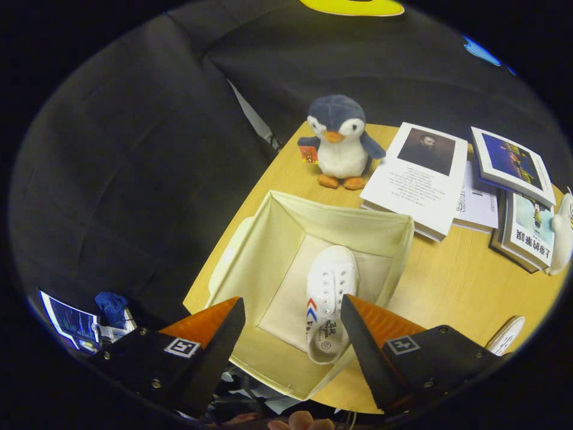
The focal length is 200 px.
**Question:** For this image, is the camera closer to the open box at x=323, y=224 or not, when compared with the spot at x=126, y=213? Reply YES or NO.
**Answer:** YES

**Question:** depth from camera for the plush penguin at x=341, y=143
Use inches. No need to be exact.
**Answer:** Around 13 inches

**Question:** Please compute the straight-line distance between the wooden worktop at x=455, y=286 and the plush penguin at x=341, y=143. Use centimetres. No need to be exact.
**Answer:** Around 37 centimetres

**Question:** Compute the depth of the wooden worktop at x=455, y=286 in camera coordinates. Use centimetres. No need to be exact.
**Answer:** Around 23 centimetres

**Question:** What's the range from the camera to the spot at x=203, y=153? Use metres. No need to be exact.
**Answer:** Around 0.80 metres

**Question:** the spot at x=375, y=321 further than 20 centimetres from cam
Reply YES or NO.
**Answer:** NO

